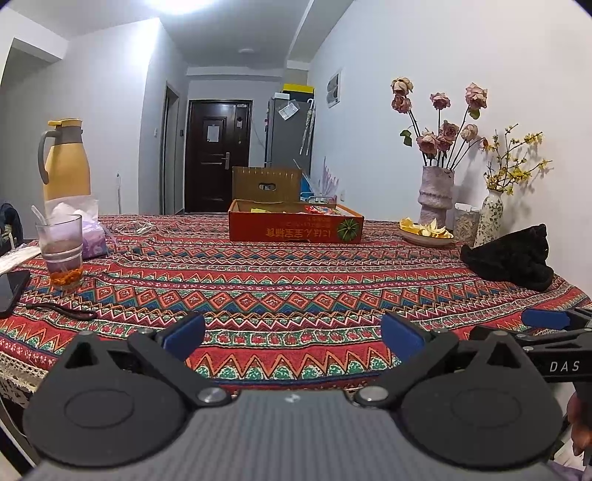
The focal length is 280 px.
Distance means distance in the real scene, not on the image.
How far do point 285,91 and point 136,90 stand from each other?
1.806 m

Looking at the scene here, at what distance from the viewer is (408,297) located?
0.393 metres

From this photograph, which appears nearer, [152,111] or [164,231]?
[164,231]

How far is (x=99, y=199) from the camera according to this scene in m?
2.467

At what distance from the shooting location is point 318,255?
56.5 cm

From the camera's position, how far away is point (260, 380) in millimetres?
216

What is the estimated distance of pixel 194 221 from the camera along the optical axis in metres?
0.803

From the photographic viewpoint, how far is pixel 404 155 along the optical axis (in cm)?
128.7

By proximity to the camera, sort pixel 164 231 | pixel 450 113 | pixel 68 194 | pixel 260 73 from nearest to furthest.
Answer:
1. pixel 68 194
2. pixel 164 231
3. pixel 450 113
4. pixel 260 73

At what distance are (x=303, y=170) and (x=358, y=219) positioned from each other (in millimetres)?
2777

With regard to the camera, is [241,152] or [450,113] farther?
[241,152]

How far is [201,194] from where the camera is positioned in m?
4.727

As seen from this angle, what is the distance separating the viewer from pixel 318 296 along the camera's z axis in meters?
0.386

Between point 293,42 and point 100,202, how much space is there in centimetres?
298.5

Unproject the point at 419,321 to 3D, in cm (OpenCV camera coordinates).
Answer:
(16.1, 9.6, 32.3)

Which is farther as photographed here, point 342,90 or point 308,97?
point 308,97

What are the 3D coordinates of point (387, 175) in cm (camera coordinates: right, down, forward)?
(52.9, -40.4, 148.0)

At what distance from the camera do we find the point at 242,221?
24.00 inches

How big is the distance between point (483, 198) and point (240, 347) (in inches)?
35.65

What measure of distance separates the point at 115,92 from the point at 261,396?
3.316 meters

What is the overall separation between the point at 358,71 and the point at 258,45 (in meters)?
2.272

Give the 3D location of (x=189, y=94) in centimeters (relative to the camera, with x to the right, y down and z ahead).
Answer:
(-187.4, -271.4, 413.7)

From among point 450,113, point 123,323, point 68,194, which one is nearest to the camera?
point 123,323
